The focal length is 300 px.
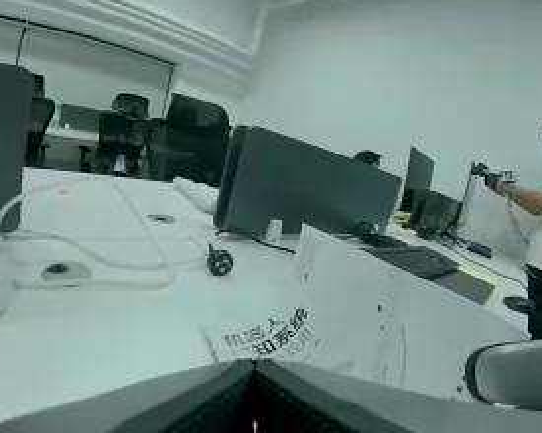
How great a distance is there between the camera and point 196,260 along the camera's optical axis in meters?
0.50

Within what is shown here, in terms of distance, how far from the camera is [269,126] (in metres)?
3.43

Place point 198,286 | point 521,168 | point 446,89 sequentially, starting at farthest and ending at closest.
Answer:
point 446,89 → point 521,168 → point 198,286

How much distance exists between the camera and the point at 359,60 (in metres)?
2.67

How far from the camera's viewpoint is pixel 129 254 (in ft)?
1.47

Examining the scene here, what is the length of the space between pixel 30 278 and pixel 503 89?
109.02 inches

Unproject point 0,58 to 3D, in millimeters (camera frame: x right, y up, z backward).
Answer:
(-2666, 1606, -2101)

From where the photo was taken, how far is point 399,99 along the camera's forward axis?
2.42 meters

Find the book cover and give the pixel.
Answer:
(302, 327)

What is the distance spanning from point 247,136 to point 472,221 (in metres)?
2.12

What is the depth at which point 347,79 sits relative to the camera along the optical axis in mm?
2750

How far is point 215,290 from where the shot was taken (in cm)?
42.1

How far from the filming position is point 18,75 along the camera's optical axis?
0.957ft

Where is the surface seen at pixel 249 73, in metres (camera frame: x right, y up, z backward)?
(-0.269, 1.887, -3.696)

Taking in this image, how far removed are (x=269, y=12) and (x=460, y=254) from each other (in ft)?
12.29

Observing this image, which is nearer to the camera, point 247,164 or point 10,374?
point 10,374

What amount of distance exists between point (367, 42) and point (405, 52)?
0.42 m

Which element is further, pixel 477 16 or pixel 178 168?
pixel 477 16
